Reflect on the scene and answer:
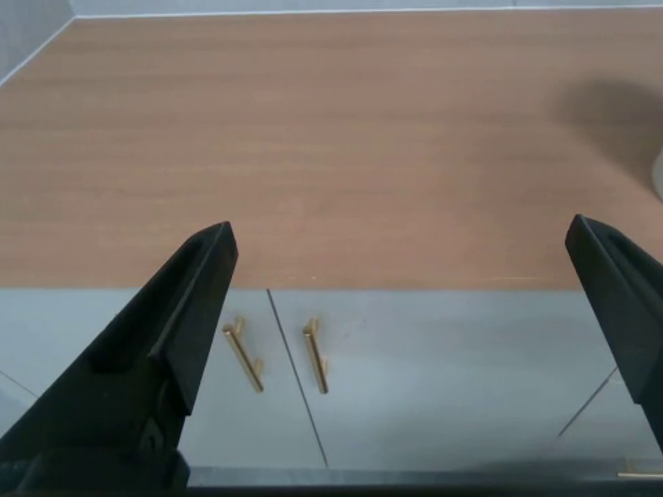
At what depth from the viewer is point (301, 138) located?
548 millimetres

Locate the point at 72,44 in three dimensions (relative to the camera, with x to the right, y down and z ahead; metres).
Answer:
(-0.405, -0.321, 0.743)

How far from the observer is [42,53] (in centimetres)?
72.8

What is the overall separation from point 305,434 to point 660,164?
730mm

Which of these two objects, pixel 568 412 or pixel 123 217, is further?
pixel 568 412

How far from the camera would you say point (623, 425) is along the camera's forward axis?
2.399 feet

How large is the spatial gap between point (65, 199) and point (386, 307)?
1.175ft

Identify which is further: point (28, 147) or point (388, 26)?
point (388, 26)

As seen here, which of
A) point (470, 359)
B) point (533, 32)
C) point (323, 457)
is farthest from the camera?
point (323, 457)

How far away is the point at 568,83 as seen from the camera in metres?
0.611

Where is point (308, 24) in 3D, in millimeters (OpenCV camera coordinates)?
(-36, -376, 761)

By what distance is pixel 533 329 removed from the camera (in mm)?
468

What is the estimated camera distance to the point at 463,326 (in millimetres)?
471

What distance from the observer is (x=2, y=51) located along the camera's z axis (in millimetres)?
689

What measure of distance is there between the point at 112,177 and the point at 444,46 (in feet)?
1.683

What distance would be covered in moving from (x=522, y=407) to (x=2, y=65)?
93.6cm

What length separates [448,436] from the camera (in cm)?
84.3

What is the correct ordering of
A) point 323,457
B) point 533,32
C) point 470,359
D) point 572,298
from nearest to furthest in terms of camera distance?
point 572,298 → point 470,359 → point 533,32 → point 323,457

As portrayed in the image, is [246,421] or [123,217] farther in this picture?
[246,421]

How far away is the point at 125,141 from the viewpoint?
56.4cm

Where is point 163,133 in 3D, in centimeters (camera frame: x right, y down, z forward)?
(-20.3, -14.1, 57.0)

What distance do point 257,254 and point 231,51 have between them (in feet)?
1.382

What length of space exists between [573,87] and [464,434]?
62.3 centimetres
